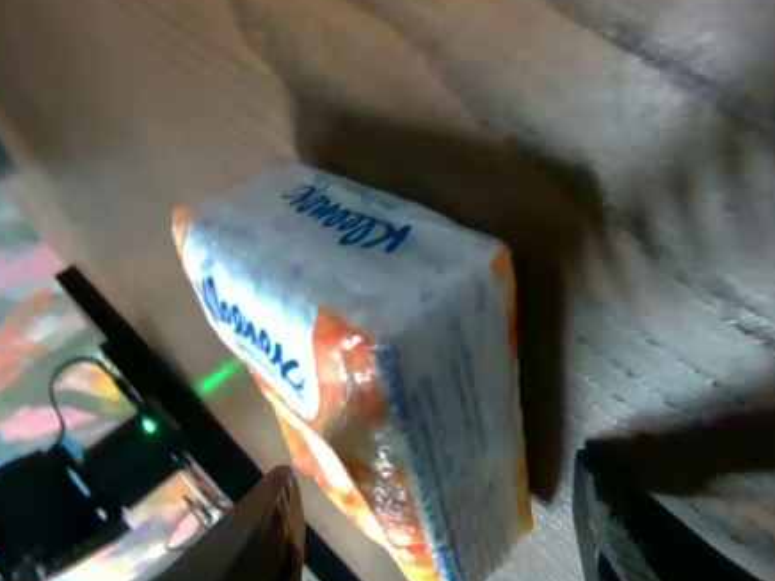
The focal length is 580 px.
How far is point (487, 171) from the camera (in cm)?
7.3
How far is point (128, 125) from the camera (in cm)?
16.8
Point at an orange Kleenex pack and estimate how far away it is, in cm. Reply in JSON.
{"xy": [354, 292], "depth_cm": 7.0}
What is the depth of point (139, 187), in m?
0.198
